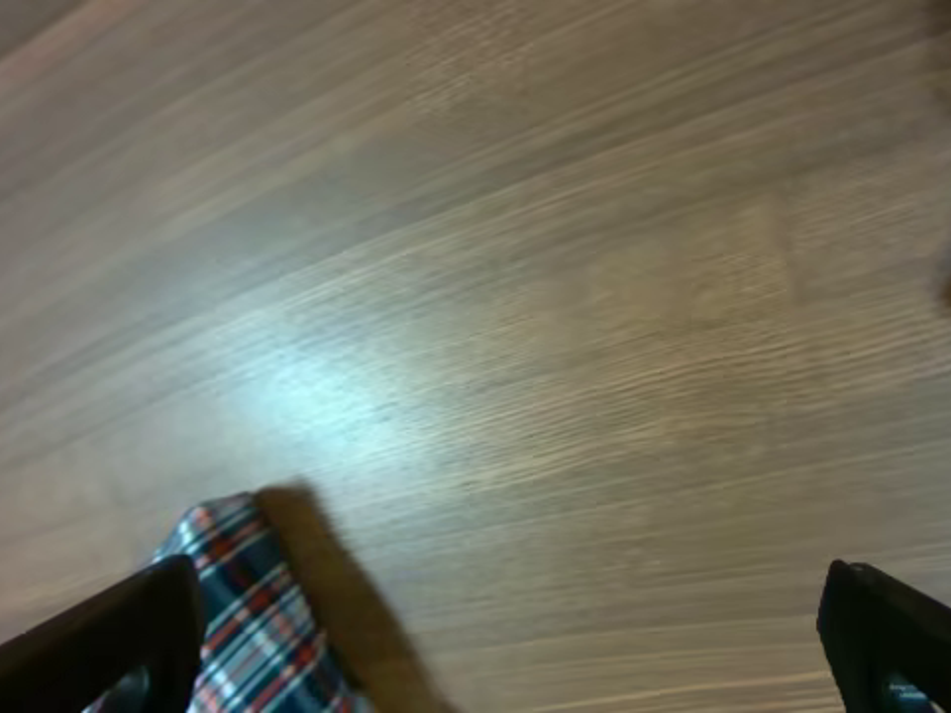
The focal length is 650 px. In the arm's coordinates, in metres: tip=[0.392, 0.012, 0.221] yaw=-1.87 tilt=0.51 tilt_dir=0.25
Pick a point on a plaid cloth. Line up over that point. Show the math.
Plaid cloth: pixel (270, 672)
Going straight down, the gripper lands at: (660, 425)
Gap right in the picture: about -0.200 m
Gap up in the picture: about -0.137 m
Picture right, in the arm's axes = (cos(yaw), sin(yaw)) = (cos(-1.87), sin(-1.87)) = (-0.295, -0.956)
Picture up, in the arm's axes = (-sin(yaw), cos(yaw)) = (0.956, -0.295)
Move = gap right * picture right + gap up * picture up = -0.200 * (-0.295, -0.956) + (-0.137) * (0.956, -0.295) = (-0.072, 0.232) m
Target = tip + move = (0.392, 0.012) + (-0.072, 0.232) = (0.320, 0.244) m
Distance to move = sqrt((-0.072)^2 + 0.232^2) = 0.243 m
Already lined up (within 0.02 m)? 0.243 >= 0.02, so no
